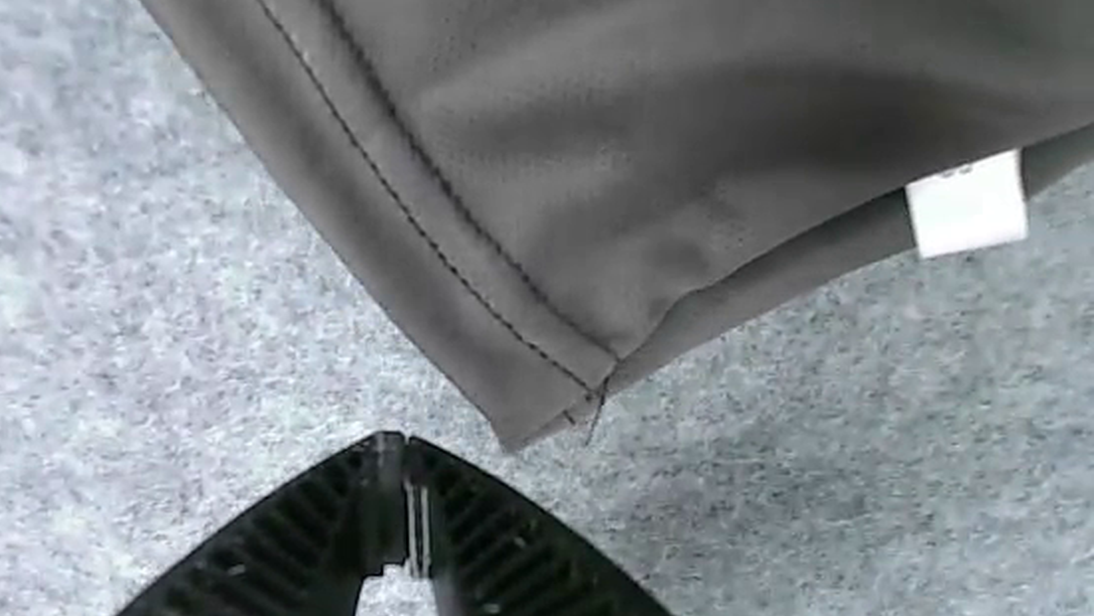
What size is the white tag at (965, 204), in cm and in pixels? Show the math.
Actual span ≈ 1.7 cm
Edge pixels: (912, 216), (1023, 193)
Apparent span = √((1023 - 912)² + (216 - 193)²) = 113 px
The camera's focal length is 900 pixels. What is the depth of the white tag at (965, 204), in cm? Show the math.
Depth = focal length · actual span / apparent span = 900 · 1.7 / 113 = 13.5 cm
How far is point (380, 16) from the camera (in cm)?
12.2
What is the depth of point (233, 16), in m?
0.122
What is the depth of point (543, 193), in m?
0.138
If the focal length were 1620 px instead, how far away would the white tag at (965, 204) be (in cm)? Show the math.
Depth = focal length · actual span / apparent span = 1620 · 1.7 / 113 = 24.4 cm
